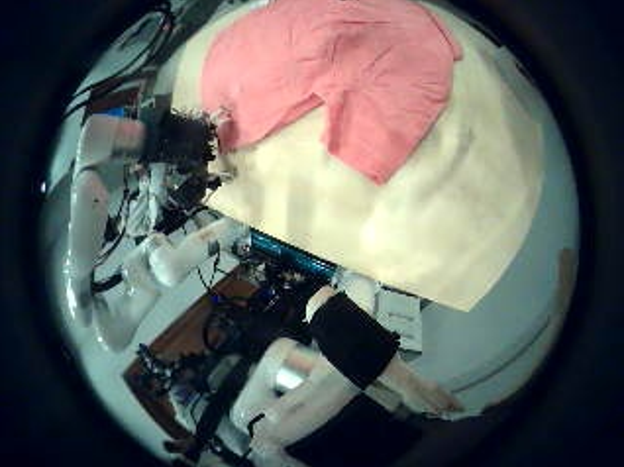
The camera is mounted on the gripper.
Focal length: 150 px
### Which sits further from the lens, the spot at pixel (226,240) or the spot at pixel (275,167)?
The spot at pixel (226,240) is the more distant one.

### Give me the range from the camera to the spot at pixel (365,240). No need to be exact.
Close to 30 centimeters.

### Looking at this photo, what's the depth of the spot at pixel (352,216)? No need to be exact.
Depth: 29 centimeters.

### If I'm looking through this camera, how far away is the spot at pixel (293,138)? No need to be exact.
The depth is 25 centimeters.

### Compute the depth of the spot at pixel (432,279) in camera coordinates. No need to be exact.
Close to 27 centimeters.

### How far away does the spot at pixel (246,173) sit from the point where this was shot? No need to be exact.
The camera is 34 centimeters from the spot at pixel (246,173).

